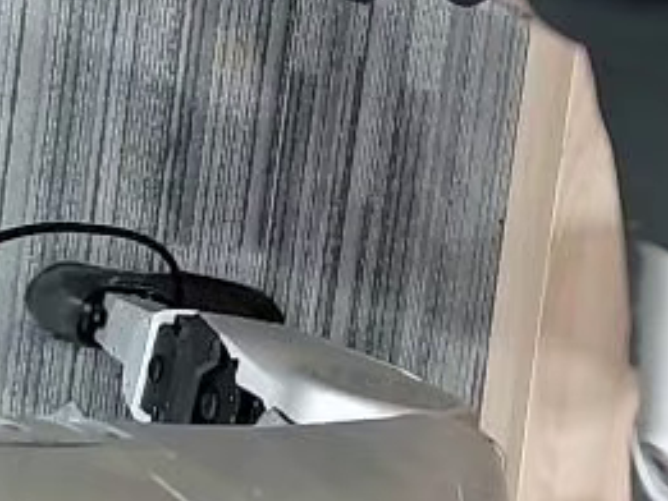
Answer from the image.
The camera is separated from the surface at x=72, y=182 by 22 inches.
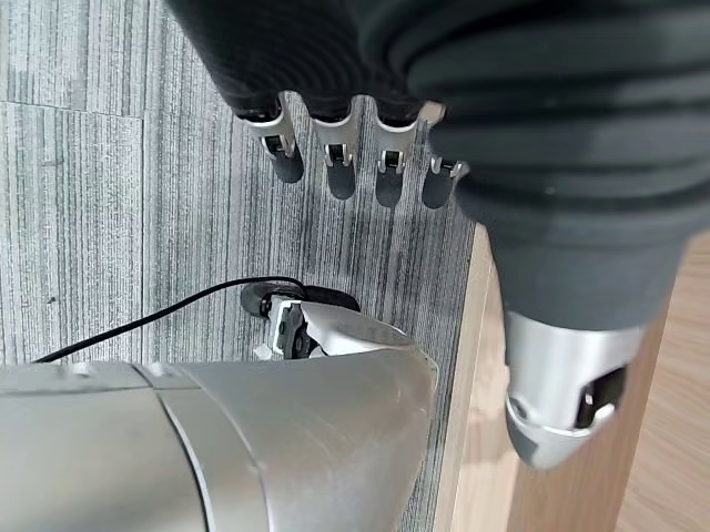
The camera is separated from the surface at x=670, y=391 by 22 inches.
